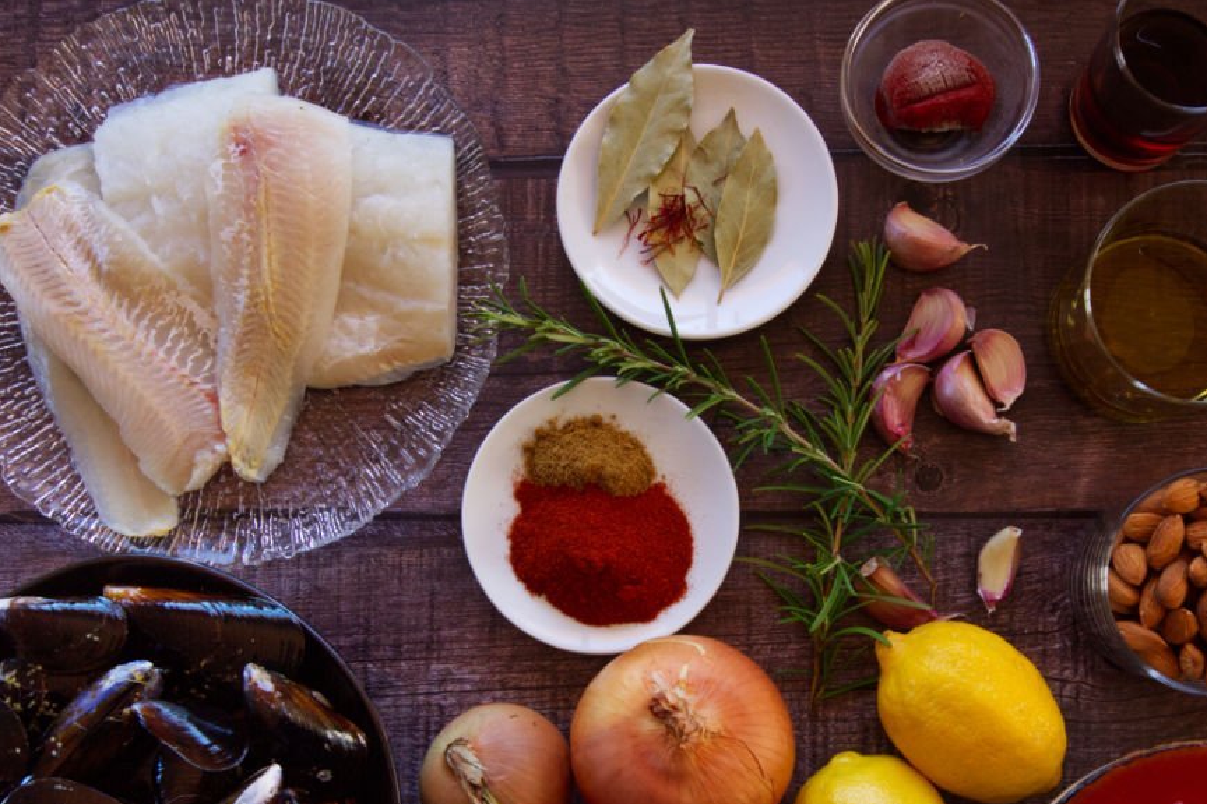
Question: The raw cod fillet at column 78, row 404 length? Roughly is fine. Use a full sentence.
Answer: The object referred to as the raw cod fillet at column 78, row 404 is roughly 15 cm long.

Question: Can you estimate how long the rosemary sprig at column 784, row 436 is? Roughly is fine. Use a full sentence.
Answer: The physical length of the rosemary sprig at column 784, row 436 comes to roughly 19 cm.

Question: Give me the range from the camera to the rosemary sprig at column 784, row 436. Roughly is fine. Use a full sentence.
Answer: Measured from the camera, the rosemary sprig at column 784, row 436 is 57 cm away.

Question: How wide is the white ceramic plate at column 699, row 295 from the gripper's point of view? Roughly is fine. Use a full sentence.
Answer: In reality, the white ceramic plate at column 699, row 295 is 11 cm wide.

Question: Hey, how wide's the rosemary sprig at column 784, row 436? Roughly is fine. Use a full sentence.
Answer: The real-world width of the rosemary sprig at column 784, row 436 is close to 10 cm.

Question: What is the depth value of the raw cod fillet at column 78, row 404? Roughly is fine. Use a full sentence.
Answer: From the viewpoint of this photo, the raw cod fillet at column 78, row 404 is 56 cm away.

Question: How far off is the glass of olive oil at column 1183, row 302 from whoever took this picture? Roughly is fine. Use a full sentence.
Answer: The glass of olive oil at column 1183, row 302 lies at roughly 58 cm from the camera.

